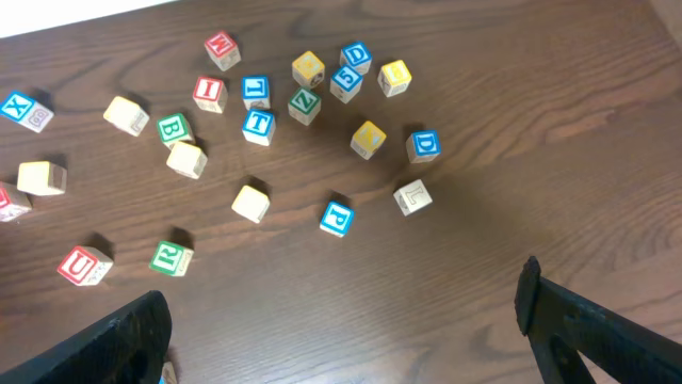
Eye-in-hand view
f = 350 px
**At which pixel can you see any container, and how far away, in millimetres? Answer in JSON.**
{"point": null, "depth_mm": null}

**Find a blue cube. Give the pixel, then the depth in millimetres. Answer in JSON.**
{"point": [336, 218], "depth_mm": 388}

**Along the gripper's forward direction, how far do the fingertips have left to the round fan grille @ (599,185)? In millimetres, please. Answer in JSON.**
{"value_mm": null}

